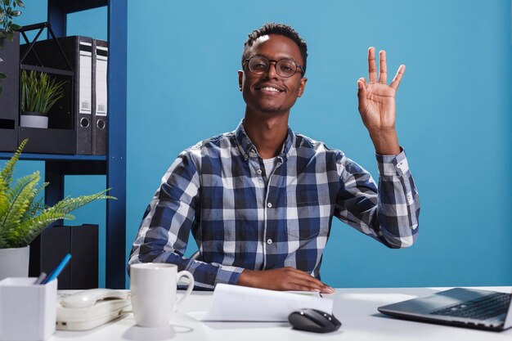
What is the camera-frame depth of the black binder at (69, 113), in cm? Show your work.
Opposite edges: (63, 37), (63, 154)
Actual size across the view ≈ 38.9 cm
Size in pixels = 154 - 37 = 117 px
Focal length ≈ 650 px
Distance = focal length × actual size / size in pixels = 650 × 38.9 / 117 = 216.1 cm
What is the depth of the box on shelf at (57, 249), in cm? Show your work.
Opposite edges: (29, 256), (98, 256)
Actual size across the view ≈ 21.6 cm
Size in pixels = 98 - 29 = 69 px
Distance = focal length × actual size / size in pixels = 650 × 21.6 / 69 = 203.5 cm
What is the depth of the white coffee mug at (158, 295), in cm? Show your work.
Opposite edges: (161, 263), (161, 327)
Actual size across the view ≈ 10.5 cm
Size in pixels = 327 - 263 = 64 px
Distance = focal length × actual size / size in pixels = 650 × 10.5 / 64 = 106.6 cm
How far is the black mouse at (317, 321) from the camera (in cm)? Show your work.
Opposite edges: (287, 317), (341, 324)
Actual size across the view ≈ 8.9 cm
Size in pixels = √((341 - 287)² + (324 - 317)²) = 54 px
Distance = focal length × actual size / size in pixels = 650 × 8.9 / 54 = 107.1 cm
